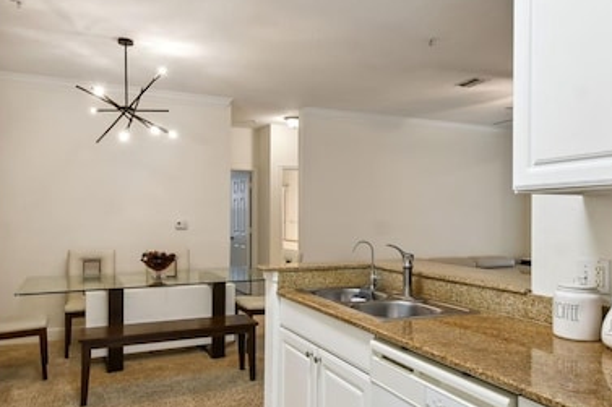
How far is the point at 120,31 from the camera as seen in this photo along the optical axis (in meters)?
3.55

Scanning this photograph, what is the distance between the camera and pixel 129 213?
5024 millimetres

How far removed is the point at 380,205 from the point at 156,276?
320 centimetres

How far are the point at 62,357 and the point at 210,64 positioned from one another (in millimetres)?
2893

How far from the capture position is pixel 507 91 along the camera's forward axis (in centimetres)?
525

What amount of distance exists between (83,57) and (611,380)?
4.28m

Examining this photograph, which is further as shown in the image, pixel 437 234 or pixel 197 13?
pixel 437 234

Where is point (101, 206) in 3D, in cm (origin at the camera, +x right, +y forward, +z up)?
(-213, 490, -4)

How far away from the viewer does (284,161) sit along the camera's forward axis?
7.06 meters

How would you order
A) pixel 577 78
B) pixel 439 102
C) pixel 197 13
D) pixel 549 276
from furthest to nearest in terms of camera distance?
pixel 439 102
pixel 197 13
pixel 549 276
pixel 577 78

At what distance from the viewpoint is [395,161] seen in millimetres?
6347

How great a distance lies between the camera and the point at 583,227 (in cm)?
169

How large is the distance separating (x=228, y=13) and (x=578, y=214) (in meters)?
2.54

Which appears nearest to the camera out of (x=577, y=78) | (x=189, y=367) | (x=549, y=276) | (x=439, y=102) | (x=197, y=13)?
(x=577, y=78)

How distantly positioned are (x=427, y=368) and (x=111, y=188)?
4.33m

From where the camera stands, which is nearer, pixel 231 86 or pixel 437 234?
pixel 231 86

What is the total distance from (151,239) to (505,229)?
503 centimetres

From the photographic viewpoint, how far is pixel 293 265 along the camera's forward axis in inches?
102

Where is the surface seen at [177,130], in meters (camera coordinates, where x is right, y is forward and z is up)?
(-1.43, 5.27, 0.80)

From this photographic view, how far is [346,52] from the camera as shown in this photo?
405 cm

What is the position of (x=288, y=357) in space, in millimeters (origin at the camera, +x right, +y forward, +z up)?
(-93, 2386, -787)

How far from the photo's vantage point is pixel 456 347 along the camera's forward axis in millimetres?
1438

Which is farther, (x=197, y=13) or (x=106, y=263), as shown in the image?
(x=106, y=263)
